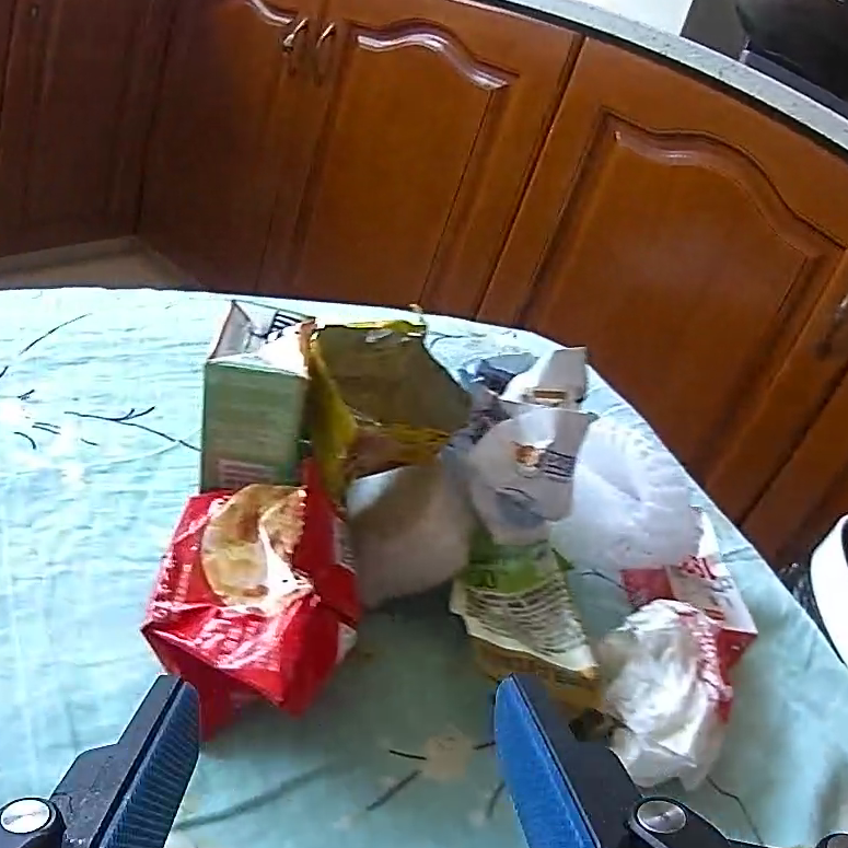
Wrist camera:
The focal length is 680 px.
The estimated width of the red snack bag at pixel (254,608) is 6.3 cm.
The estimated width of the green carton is 3.1 cm.
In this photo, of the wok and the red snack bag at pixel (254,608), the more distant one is the wok.
